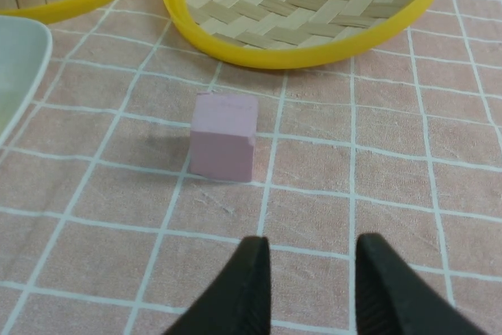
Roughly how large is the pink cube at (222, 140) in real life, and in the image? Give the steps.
Real span ≈ 4.8 cm
Edge pixels: (219, 179), (226, 94)
Span in the image = √((226 − 219)² + (179 − 94)²) = 85 px
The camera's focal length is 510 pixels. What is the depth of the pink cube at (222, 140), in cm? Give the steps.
Depth = focal length × real span ÷ span in the image = 510 × 4.8 ÷ 85 = 28.8 cm
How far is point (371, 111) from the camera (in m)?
0.347
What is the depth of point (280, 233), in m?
0.265
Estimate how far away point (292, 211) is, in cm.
27.6
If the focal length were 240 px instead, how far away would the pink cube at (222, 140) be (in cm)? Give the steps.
Depth = focal length × real span ÷ span in the image = 240 × 4.8 ÷ 85 = 13.6 cm
